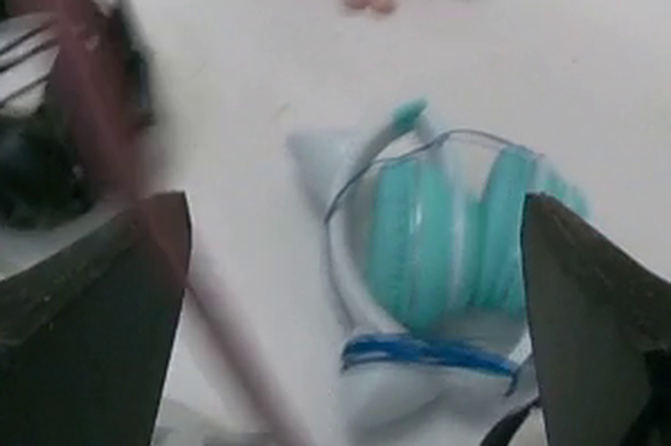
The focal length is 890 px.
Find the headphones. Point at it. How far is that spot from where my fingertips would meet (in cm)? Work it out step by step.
Where the fingertips would meet: at (349, 215), depth ≈ 14.9 cm
Headphones: at (442, 244), depth ≈ 43.5 cm
Ahead = object depth − fingertip depth = 43.5 − 14.9 = 28.6 cm
Right of the fingertips ≈ 3.4 cm
Down from the fingertips ≈ 5.1 cm
Distance = √(ahead² + right² + down²) = √(28.6² + 3.4² + 5.1²) = 29.2 cm
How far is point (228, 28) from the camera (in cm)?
61.2
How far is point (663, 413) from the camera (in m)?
0.074
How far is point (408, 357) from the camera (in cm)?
42.3
